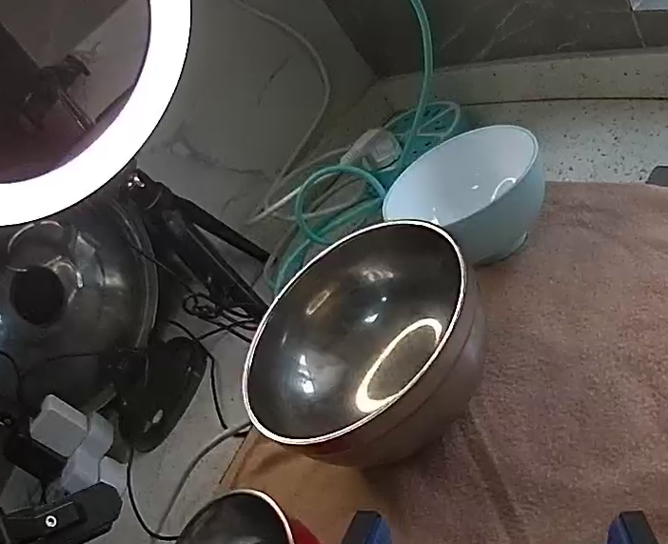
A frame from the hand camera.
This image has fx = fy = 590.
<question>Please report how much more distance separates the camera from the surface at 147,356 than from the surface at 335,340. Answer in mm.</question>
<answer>roughly 304 millimeters</answer>
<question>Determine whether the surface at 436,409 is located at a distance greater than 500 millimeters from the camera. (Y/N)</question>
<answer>N</answer>
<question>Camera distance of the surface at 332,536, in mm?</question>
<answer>roughly 314 millimeters</answer>
